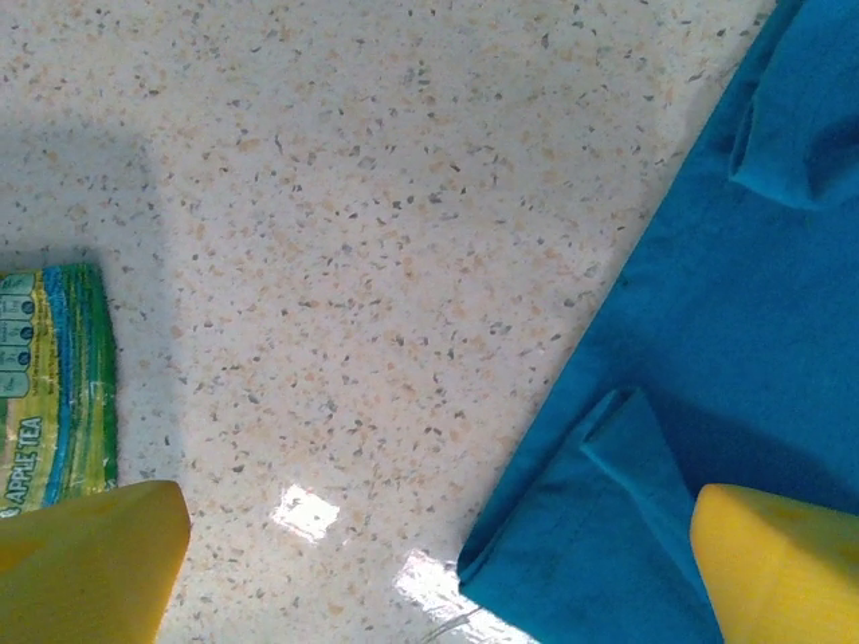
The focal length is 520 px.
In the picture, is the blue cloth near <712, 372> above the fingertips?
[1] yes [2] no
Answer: 1
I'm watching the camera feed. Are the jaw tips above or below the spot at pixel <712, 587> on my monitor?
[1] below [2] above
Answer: 2
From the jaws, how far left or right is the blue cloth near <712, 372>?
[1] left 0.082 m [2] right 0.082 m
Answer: 2
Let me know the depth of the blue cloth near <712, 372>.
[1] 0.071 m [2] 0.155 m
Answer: 2
